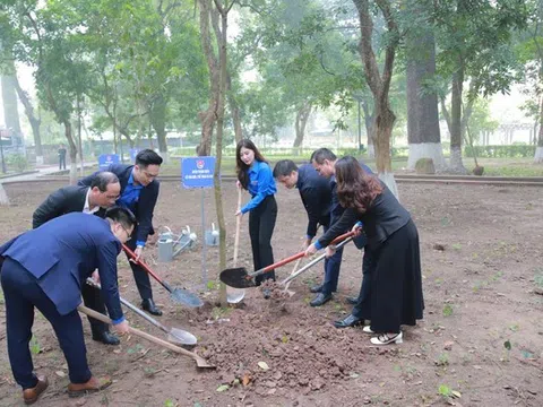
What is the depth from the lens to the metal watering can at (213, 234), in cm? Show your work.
Edges: (213, 222), (212, 246)
Actual size across the view ≈ 37.0 cm
Size in the image = √((213 − 212)² + (246 − 222)²) = 24 px
Focal length ≈ 450 px
Distance = focal length × actual size ÷ size in the image = 450 × 37.0 ÷ 24 = 693.8 cm
